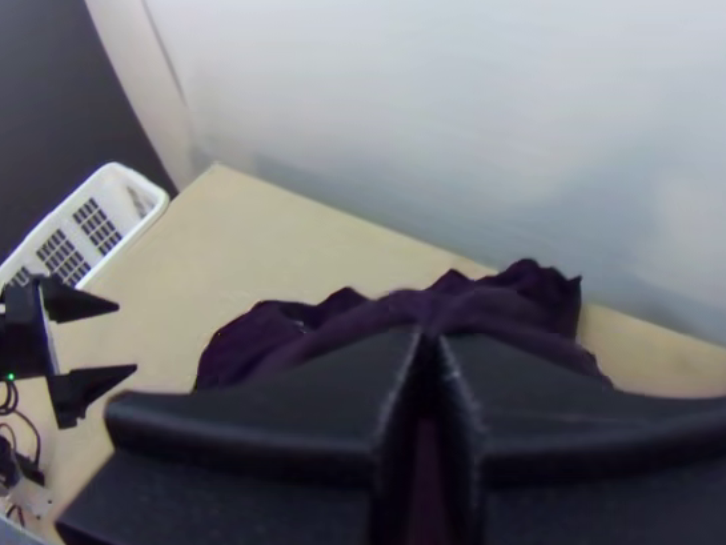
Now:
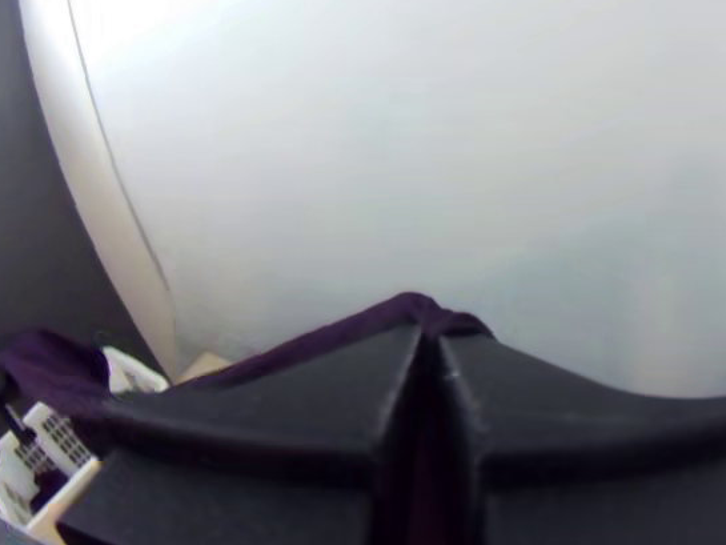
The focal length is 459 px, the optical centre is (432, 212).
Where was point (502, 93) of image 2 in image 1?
out of view
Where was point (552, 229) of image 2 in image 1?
[644, 42]
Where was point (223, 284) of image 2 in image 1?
[241, 89]
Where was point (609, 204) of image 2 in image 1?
[718, 25]
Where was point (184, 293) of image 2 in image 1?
[200, 104]
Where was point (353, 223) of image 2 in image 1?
[398, 10]
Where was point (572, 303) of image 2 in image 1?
[650, 139]
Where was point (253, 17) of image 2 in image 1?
out of view
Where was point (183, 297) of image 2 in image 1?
[199, 108]
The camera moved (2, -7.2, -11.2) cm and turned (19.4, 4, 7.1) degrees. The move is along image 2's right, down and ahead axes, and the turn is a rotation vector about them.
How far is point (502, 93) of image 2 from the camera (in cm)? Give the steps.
Match in image 1: out of view, so can't triangulate
Estimated depth ≈ 52.6 cm
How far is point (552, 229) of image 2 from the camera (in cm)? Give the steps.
Match in image 1: (644, 42)
Lens distortion: too large to triangulate
Estimated depth ≈ 58.2 cm
